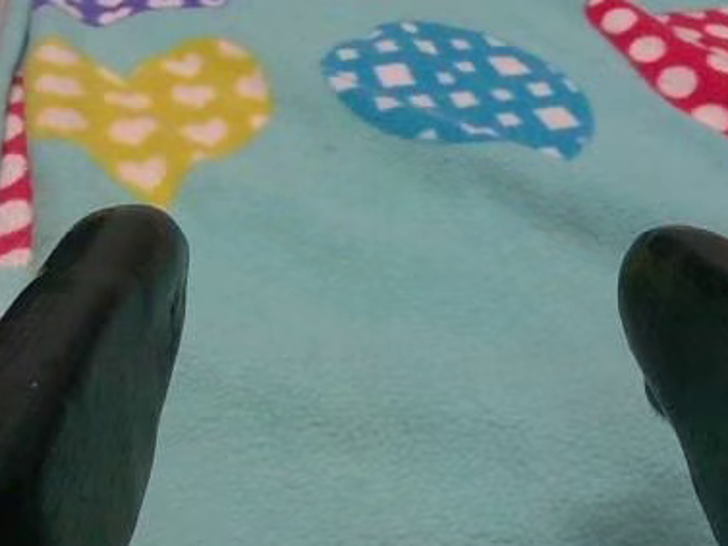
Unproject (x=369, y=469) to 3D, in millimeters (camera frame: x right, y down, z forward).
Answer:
(1, 52, 217)

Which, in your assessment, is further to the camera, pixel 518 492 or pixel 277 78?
pixel 277 78

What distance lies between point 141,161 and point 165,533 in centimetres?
16.3

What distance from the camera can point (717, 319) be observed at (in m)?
0.082

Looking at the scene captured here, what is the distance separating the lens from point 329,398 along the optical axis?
23.2 centimetres

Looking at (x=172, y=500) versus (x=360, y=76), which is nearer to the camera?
(x=172, y=500)

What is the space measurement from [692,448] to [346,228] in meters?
0.211

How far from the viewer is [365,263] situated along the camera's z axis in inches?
10.93

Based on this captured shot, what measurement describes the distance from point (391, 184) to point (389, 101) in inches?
2.57

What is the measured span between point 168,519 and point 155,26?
0.931 ft

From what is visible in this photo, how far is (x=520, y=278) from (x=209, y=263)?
0.109 m

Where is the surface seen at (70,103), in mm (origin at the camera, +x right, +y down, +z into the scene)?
(-128, -74, 333)

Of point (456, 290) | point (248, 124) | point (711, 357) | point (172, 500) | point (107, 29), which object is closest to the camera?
point (711, 357)

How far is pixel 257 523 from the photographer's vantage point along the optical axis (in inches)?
7.98

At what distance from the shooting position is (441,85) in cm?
37.9

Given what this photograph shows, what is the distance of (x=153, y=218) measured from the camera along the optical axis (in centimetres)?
9.6

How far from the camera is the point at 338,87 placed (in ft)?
1.202

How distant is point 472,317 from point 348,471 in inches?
2.85

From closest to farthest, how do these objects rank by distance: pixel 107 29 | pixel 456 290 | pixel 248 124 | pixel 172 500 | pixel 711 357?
pixel 711 357 → pixel 172 500 → pixel 456 290 → pixel 248 124 → pixel 107 29

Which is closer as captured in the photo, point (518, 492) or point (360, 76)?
point (518, 492)

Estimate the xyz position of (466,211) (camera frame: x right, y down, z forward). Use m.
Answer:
(0.039, -0.025, 0.303)

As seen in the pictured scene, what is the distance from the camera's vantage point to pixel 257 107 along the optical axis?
349mm

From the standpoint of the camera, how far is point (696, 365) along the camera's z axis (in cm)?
8.6
